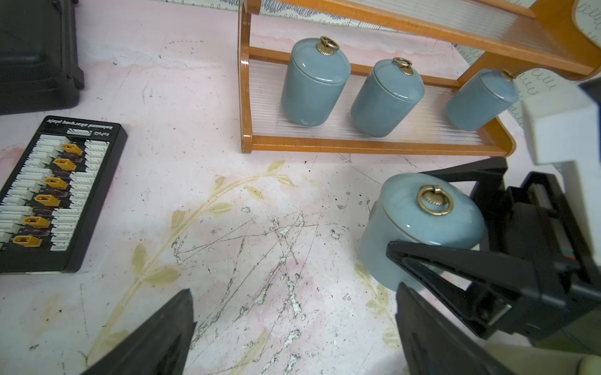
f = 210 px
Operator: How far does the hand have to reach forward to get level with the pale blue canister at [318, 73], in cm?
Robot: 19.9 centimeters.
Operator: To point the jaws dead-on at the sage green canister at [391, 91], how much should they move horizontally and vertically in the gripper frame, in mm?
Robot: 119 millimeters to the right, 64 millimeters up.
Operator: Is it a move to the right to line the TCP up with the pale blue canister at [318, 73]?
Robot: Yes.
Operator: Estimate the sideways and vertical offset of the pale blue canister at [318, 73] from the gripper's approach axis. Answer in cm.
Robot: 2.4 centimeters to the right, 8.3 centimeters up.
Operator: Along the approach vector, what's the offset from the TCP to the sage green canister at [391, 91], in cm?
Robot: 22.0 centimeters.
